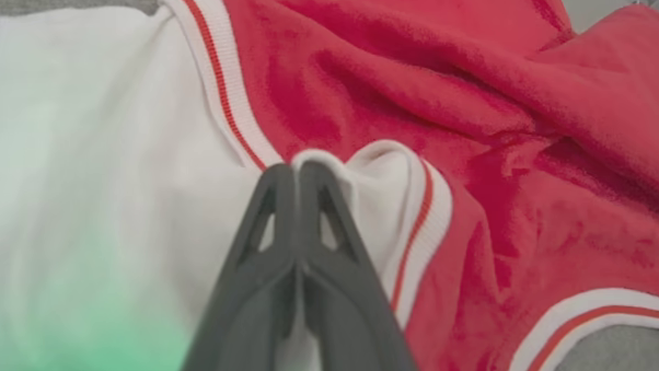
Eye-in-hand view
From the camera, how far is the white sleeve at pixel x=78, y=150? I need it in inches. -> 5
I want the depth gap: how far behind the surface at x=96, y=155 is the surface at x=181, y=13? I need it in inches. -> 1
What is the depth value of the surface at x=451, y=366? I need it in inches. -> 7
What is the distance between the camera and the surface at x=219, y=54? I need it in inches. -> 6
